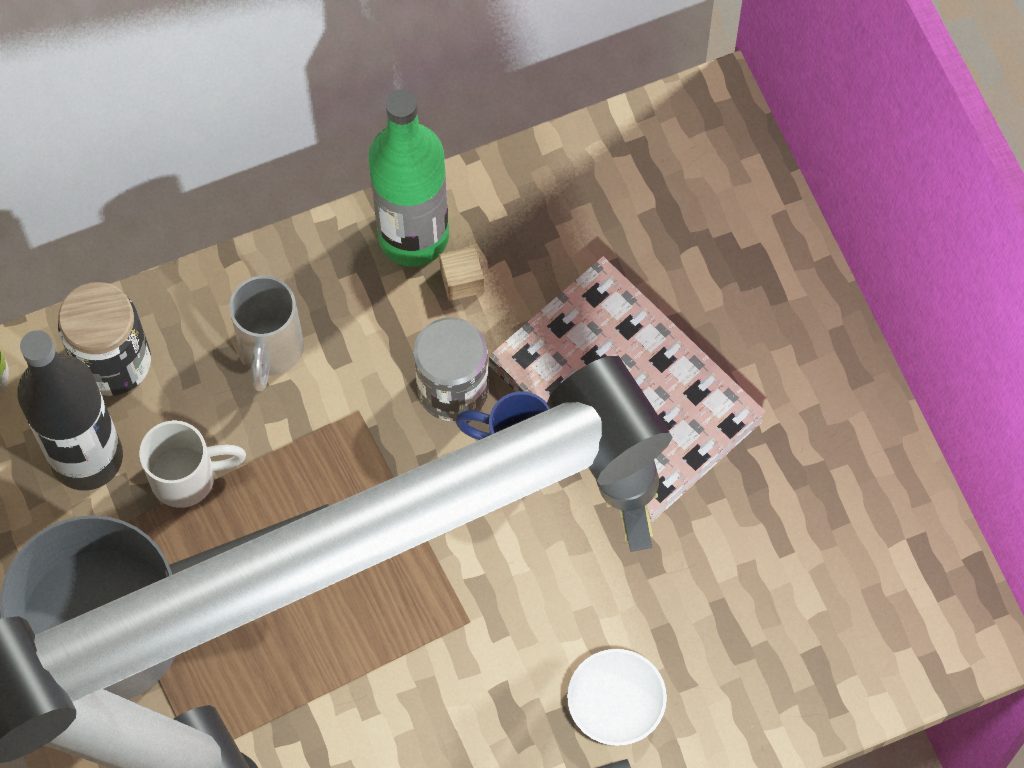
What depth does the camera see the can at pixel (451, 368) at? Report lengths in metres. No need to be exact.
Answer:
2.7
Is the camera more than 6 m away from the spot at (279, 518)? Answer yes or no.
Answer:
No.
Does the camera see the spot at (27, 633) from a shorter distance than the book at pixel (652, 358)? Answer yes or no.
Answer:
Yes.
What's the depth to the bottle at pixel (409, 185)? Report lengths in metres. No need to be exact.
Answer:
2.6
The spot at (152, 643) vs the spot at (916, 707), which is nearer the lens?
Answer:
spot at (152, 643)
